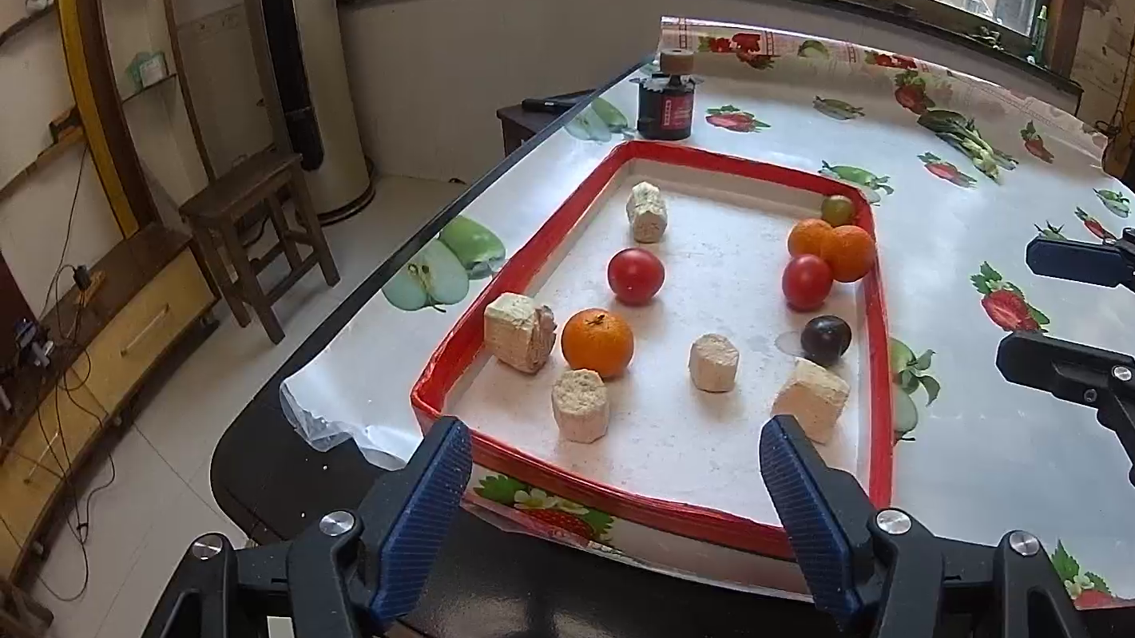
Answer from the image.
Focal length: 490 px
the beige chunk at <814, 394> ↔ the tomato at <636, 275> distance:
12 centimeters.
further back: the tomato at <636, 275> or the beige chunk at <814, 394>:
The tomato.
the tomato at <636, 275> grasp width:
3 centimeters.
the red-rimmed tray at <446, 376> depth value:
22 centimeters.
